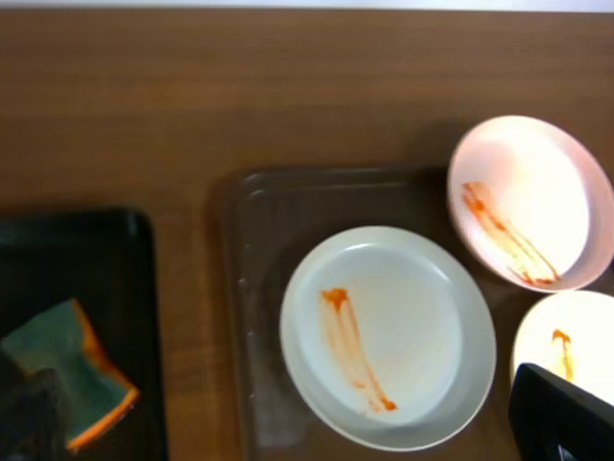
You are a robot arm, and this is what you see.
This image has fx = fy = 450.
**If a marble started at the sponge and rolled straight toward the right edge of the photo, would it cross the photo's centre line?**
Yes.

**Which side of the gripper, right or left, faces toward the sponge in the camera image?**
Left.

